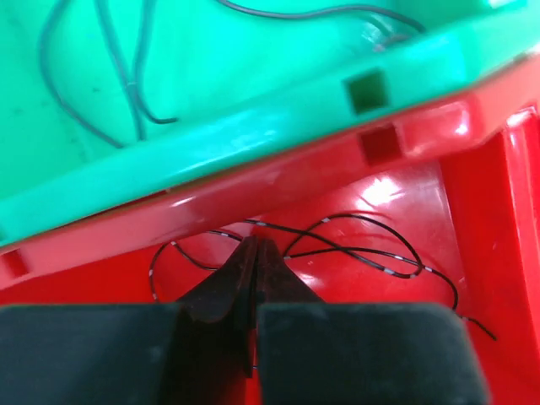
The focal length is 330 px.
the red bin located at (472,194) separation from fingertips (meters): 0.088
